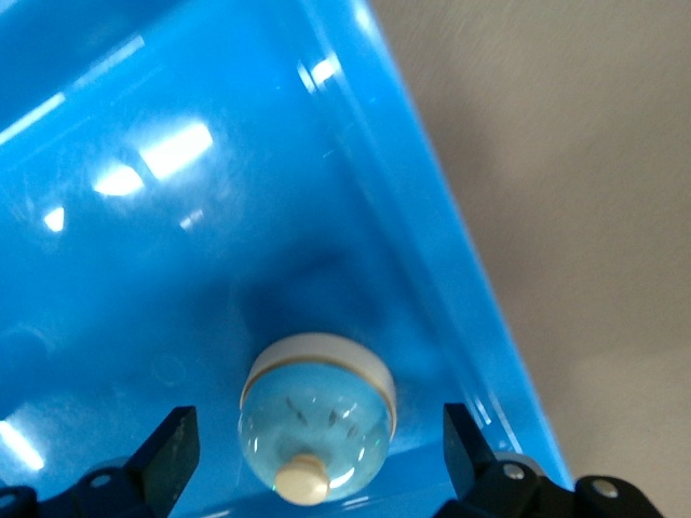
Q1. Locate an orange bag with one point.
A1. not in frame

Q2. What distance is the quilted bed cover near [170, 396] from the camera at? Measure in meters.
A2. not in view

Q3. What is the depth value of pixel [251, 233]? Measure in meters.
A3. 0.151m

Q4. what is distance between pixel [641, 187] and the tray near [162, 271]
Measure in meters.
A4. 0.173m

